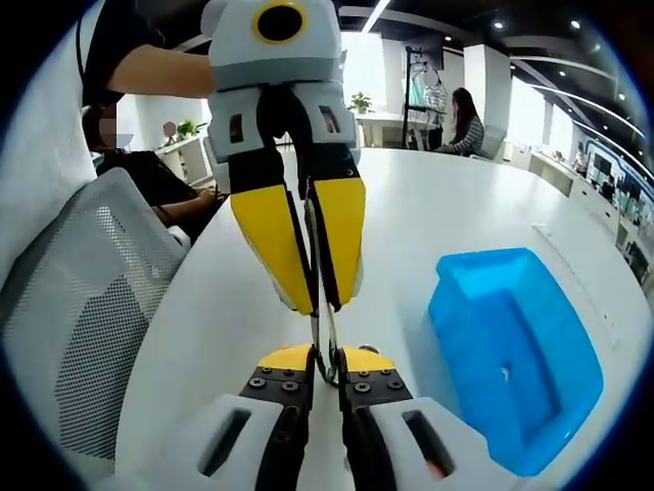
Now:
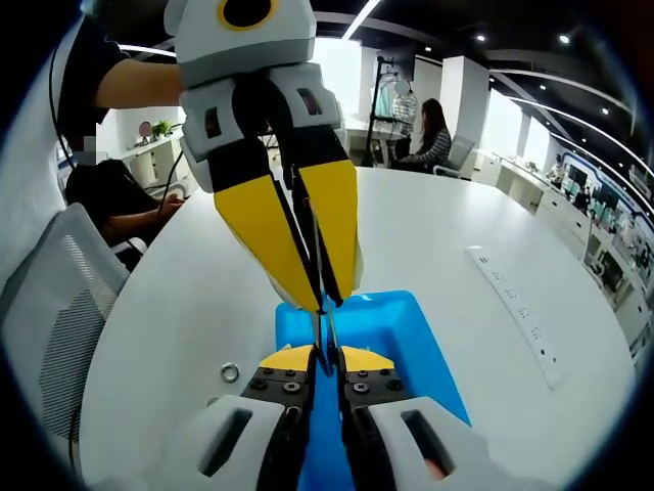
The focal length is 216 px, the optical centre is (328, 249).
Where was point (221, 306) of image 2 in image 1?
hidden
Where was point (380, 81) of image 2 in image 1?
[411, 71]
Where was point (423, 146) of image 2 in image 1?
[456, 136]
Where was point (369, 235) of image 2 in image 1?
[455, 209]
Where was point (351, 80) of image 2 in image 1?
[375, 72]
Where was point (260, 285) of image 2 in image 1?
[371, 254]
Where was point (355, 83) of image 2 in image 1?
[380, 75]
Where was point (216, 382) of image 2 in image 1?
hidden
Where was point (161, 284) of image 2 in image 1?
[237, 261]
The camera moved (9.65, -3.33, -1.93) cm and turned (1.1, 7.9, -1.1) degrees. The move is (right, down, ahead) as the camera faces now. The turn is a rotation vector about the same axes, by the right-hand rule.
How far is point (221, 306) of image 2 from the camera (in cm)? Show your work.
Match in image 1: hidden, so can't triangulate
Estimated depth ≈ 21.9 cm
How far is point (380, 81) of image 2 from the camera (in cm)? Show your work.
Match in image 1: (411, 71)
Lens distortion: too large to triangulate
Estimated depth ≈ 138.9 cm
